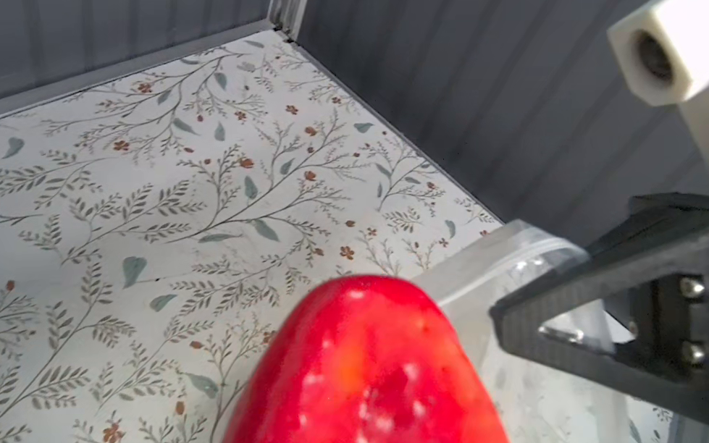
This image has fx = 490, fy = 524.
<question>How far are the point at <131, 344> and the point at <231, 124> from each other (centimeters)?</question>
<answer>27.5 centimeters.</answer>
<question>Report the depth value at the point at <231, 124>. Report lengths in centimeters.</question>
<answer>58.2 centimeters.</answer>
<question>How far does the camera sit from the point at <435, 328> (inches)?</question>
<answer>3.3 inches.</answer>
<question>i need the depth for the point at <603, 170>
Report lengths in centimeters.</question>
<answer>59.8 centimeters.</answer>
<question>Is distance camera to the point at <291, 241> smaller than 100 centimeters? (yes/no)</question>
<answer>Yes.</answer>
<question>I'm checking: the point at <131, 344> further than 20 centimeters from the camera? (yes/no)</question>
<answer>Yes.</answer>
